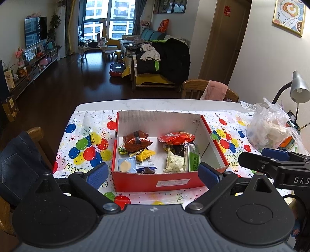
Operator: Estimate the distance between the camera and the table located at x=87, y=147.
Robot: 0.44 m
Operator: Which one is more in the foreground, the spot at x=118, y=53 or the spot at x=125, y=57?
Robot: The spot at x=125, y=57
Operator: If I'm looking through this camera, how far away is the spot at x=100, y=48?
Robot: 2.76 m
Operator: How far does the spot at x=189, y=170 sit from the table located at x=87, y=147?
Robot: 0.32 m
